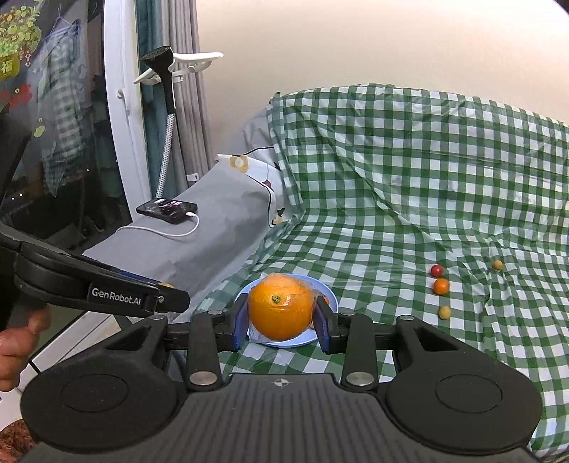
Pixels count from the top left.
Please tell me the depth of the spot at (x=343, y=13) as seen from the camera. Roughly is fine.
I'd say 0.70 m.
Relative to the camera, is the spot at (x=451, y=83) farther off than the garment steamer at (x=170, y=105)?
No.
Measure the spot at (x=246, y=77) to the garment steamer at (x=170, y=105), straight line. Roughly is fine.
Just about 0.37 m.
What's the camera depth reading for the spot at (x=278, y=188)? Roughly is fine.
The camera is 0.82 m from the spot at (x=278, y=188).
Estimate the camera's range to the spot at (x=250, y=72). Roughly is fine.
I'd say 0.97 m.
depth of the spot at (x=164, y=77)
Roughly is fine.
It's 0.75 m away.
Which is closer to where the photo was taken from, the spot at (x=439, y=159) or the spot at (x=246, y=77)?
Should be the spot at (x=439, y=159).
What's the straight distance from the spot at (x=278, y=188) over to the spot at (x=439, y=159)? Roughly is fine.
roughly 0.51 m
